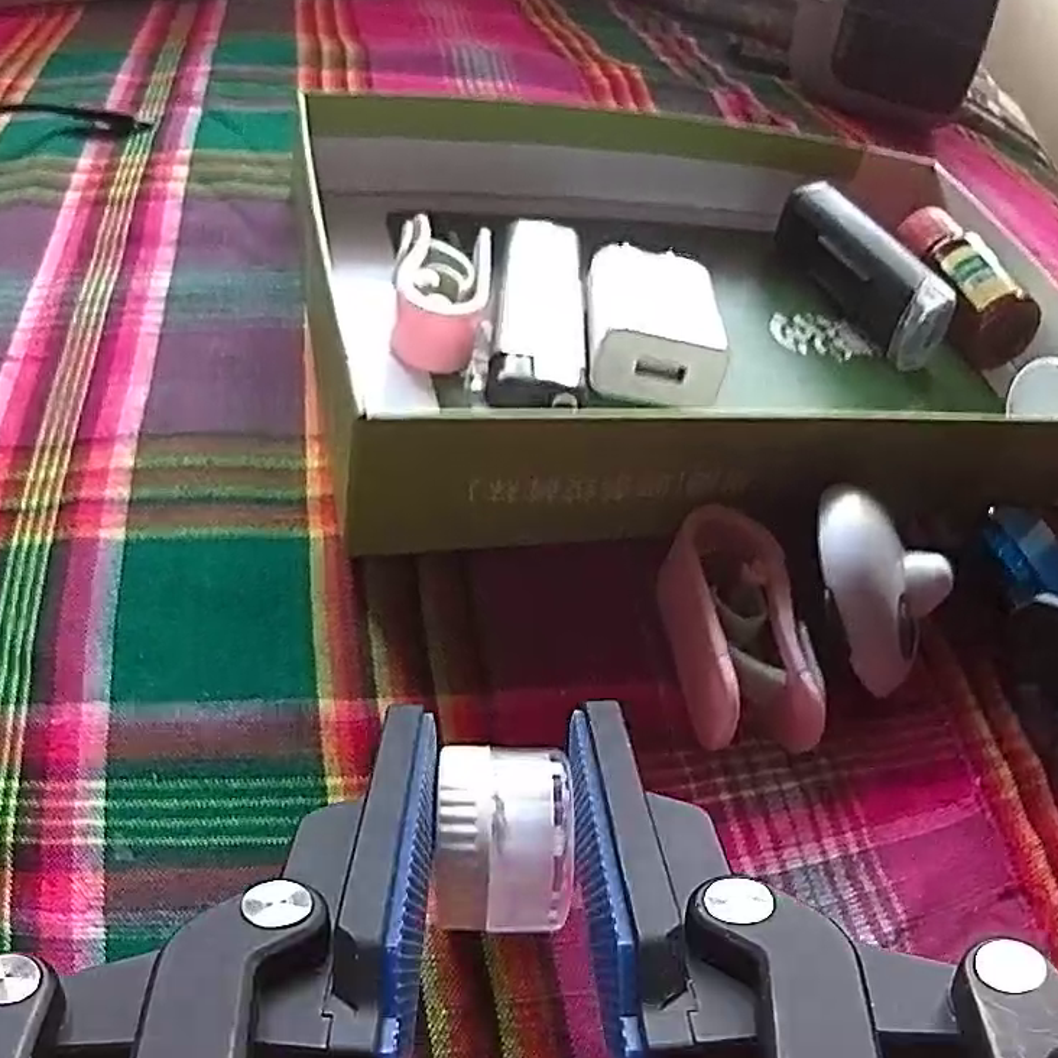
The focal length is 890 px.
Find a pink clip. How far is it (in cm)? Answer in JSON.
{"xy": [724, 591], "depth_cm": 16.6}
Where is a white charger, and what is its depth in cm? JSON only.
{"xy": [652, 311], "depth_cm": 20.7}
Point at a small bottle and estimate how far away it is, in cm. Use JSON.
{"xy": [998, 317], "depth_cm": 24.8}
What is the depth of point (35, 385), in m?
0.187
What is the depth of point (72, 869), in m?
0.119
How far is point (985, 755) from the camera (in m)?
0.163
